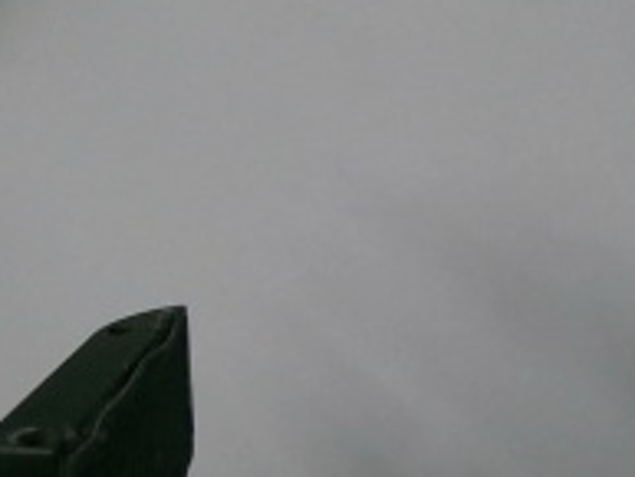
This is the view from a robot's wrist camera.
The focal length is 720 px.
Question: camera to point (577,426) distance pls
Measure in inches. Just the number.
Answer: 5.6

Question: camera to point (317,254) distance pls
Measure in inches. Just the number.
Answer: 7.5

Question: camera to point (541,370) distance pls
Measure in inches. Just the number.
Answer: 6.0

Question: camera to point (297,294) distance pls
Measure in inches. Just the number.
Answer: 7.3

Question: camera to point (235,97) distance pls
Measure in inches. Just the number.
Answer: 9.6

